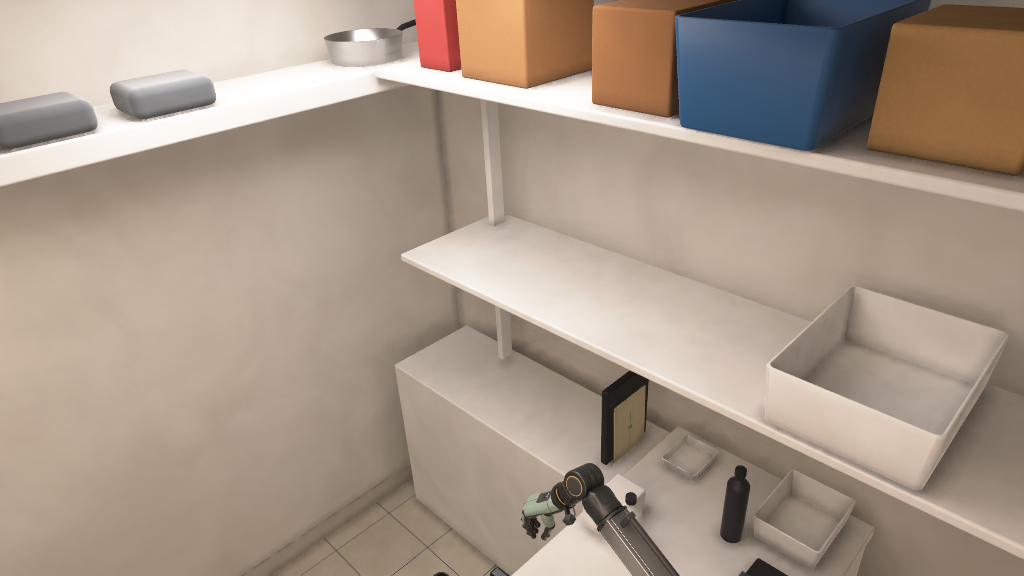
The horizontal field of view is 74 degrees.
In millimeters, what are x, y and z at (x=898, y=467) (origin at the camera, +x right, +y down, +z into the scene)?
(782, 363, 1374)

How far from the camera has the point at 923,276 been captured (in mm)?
1742

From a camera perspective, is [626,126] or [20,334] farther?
[20,334]

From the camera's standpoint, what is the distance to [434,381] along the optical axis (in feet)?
9.40

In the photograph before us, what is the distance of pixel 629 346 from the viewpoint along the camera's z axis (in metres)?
1.87

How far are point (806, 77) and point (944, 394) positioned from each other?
0.92m

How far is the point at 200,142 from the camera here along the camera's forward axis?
7.338ft

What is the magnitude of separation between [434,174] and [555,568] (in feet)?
5.67

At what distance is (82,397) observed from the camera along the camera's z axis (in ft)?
7.31

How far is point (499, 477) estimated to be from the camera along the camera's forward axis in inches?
106.21

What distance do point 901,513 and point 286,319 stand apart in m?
2.23

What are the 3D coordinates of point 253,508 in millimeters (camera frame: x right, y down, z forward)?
(-1092, 931, 2869)

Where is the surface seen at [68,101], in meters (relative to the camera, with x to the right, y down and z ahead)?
(-1.051, -0.442, 1.611)

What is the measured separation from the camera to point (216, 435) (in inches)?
103.54

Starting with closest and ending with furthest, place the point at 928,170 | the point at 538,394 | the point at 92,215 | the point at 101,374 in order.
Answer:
the point at 928,170, the point at 92,215, the point at 101,374, the point at 538,394

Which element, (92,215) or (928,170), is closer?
(928,170)

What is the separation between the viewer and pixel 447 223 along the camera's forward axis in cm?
314.2

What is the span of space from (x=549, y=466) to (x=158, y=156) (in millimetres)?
1657

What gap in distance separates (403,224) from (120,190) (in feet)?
3.70

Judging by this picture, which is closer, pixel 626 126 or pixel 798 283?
pixel 626 126

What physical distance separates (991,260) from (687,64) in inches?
36.27

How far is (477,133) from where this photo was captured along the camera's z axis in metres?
2.77

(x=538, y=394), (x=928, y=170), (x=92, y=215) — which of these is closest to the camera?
(x=928, y=170)
